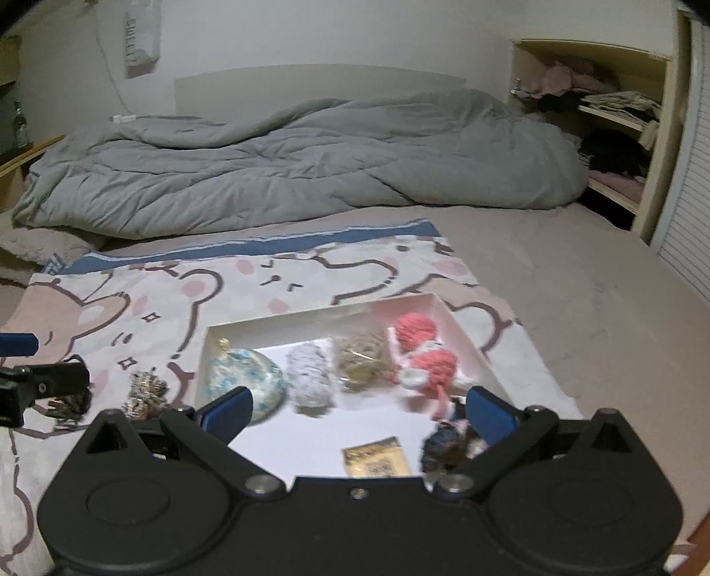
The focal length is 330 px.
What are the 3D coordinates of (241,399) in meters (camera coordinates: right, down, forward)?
(-0.046, 0.035, 0.116)

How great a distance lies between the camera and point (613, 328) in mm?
478

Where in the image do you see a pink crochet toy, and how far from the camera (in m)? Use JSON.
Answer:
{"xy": [422, 355], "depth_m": 0.360}

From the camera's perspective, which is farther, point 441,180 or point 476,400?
point 441,180

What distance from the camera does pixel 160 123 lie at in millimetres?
850

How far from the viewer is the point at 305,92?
1.047 metres

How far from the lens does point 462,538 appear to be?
4.1cm

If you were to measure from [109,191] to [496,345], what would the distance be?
920 millimetres

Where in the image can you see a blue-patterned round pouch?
[246, 383]

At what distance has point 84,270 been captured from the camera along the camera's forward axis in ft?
1.756

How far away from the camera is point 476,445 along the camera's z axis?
272mm

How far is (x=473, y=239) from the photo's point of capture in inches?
27.97

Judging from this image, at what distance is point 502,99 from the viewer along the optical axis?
47.17 inches

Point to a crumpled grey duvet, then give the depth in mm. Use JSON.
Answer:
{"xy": [289, 164], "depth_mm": 817}

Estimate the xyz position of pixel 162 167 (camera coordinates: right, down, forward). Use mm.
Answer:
(-567, -397, 749)

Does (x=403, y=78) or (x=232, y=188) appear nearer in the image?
(x=232, y=188)

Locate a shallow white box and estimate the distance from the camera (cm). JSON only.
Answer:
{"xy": [320, 317], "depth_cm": 43.5}

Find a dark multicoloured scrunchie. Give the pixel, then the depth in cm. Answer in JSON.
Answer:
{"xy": [444, 445], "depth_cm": 27.4}

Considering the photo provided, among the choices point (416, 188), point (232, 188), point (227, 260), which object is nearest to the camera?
point (227, 260)

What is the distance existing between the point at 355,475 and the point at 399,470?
1.56 inches

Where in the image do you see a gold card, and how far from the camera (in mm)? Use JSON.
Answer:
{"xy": [375, 457], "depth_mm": 284}

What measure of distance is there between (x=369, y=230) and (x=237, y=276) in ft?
1.000

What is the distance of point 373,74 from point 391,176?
2.024 ft
